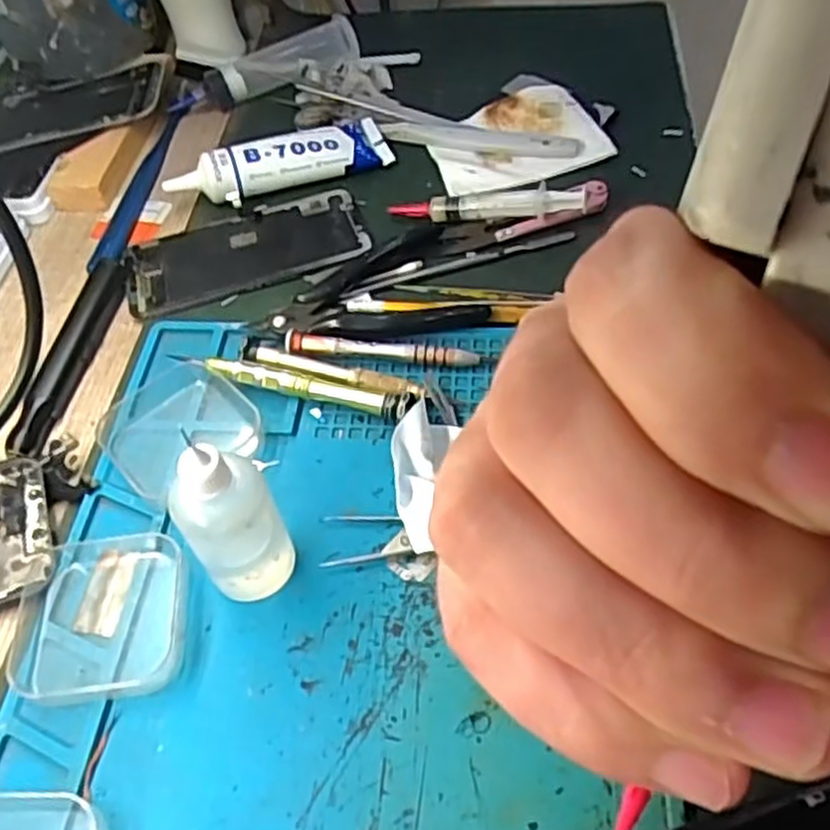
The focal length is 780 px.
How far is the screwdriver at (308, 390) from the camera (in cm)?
37.0
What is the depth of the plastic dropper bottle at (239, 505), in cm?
28.9
